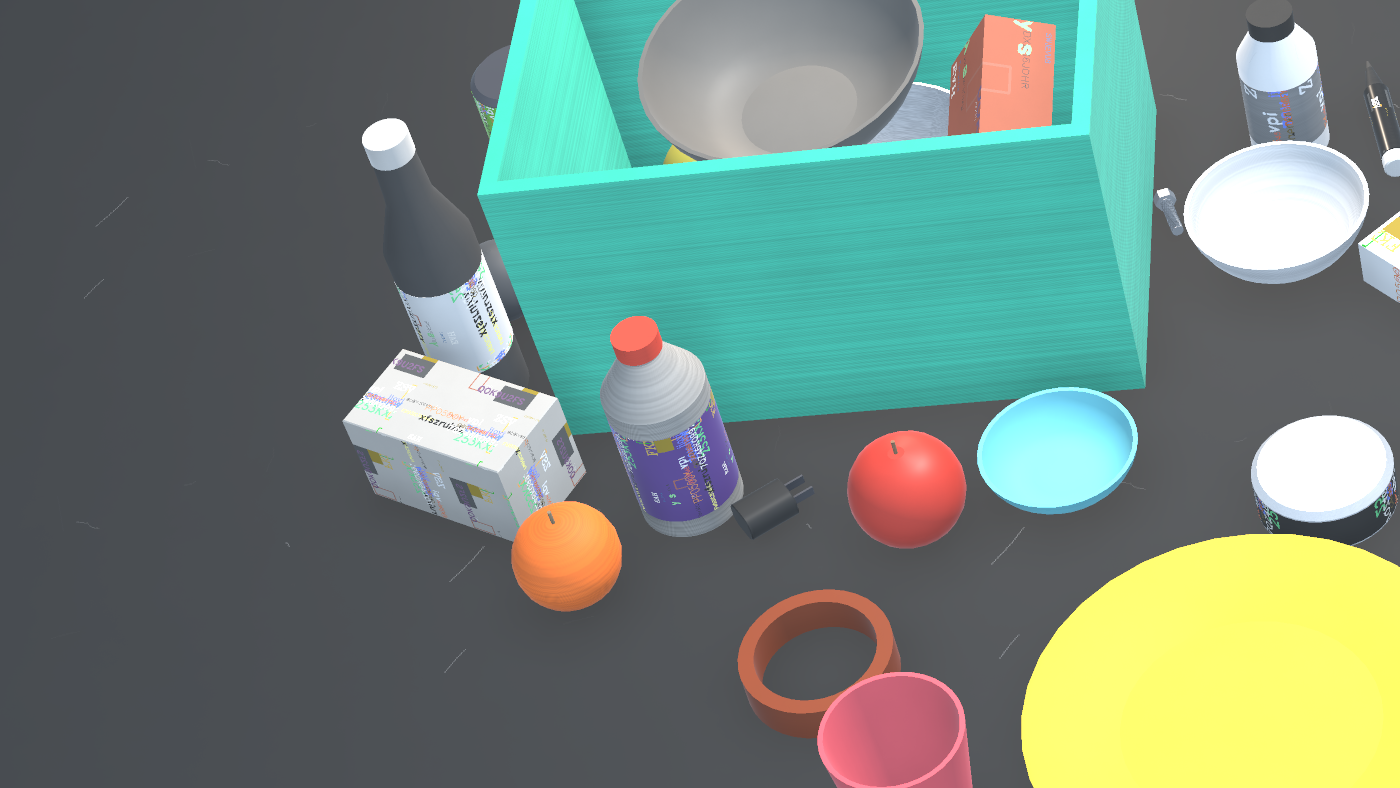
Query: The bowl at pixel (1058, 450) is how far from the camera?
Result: 7.4 feet
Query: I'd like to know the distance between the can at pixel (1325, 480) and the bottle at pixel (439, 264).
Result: 1.9 feet
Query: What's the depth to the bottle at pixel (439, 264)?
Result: 7.6 feet
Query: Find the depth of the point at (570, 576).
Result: 7.3 feet
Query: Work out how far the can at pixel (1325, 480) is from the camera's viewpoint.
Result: 7.1 feet
